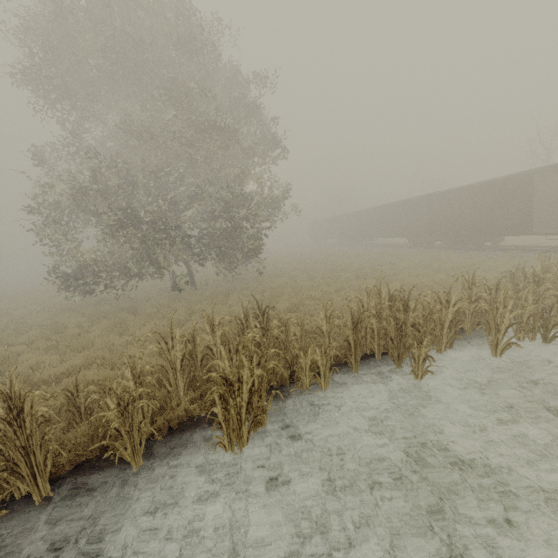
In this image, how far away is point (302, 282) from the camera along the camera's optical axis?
17469mm

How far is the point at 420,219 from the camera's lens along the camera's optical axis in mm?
25594

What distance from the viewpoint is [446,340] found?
729cm

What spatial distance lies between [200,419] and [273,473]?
200 cm

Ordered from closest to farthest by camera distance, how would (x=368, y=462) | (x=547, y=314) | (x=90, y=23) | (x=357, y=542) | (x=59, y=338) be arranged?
(x=357, y=542), (x=368, y=462), (x=547, y=314), (x=59, y=338), (x=90, y=23)

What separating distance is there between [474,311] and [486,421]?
3602 millimetres

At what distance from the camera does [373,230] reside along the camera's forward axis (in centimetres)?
3412

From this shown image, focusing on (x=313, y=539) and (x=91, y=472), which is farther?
(x=91, y=472)

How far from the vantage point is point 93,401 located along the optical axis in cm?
576

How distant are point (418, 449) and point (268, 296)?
10.9 metres

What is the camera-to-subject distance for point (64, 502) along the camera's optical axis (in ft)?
13.8

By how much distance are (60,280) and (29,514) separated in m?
14.6

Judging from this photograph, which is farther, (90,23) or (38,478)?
(90,23)

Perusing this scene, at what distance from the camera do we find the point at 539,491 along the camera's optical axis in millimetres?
3867

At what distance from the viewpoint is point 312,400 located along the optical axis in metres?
6.12

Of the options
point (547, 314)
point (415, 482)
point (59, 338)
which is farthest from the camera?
point (59, 338)

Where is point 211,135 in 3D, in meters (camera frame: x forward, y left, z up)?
(14.72, 3.56, 7.57)

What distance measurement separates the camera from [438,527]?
3557mm

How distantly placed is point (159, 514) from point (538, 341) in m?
9.73

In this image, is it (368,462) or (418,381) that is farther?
(418,381)

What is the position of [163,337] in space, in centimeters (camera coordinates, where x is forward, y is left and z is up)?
(596, 247, -126)

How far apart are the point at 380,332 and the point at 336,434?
3.00 metres
